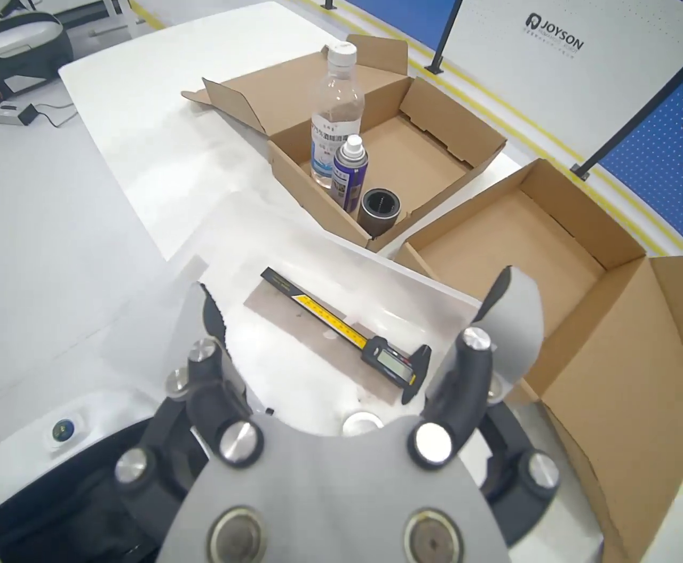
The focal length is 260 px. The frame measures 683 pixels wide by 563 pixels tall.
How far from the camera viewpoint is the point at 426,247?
1.247 feet

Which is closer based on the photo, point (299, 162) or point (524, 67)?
point (299, 162)

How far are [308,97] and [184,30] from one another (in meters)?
0.48

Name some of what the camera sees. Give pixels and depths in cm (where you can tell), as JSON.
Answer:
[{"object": "clear tray", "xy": [277, 224]}, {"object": "caliper", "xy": [347, 332], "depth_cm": 30.6}]

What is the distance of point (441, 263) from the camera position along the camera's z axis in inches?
14.64

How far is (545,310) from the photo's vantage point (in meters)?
0.35

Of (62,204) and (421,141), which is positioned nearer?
(421,141)

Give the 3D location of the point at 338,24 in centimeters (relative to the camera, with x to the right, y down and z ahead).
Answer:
(-1.8, -240.3, 235.5)

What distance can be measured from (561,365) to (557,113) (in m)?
2.37

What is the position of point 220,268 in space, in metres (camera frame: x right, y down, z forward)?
(-0.157, -0.004, 0.336)

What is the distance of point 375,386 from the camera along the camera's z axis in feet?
0.96

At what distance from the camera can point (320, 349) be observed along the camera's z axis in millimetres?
306

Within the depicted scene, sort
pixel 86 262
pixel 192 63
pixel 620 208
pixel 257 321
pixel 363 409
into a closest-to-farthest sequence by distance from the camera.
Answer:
1. pixel 363 409
2. pixel 257 321
3. pixel 192 63
4. pixel 86 262
5. pixel 620 208

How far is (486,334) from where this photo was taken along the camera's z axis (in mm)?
81

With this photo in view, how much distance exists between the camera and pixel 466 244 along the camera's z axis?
15.34 inches

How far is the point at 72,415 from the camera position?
0.54 m

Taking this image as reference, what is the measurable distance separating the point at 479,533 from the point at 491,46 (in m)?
2.73

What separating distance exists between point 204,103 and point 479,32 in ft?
7.95
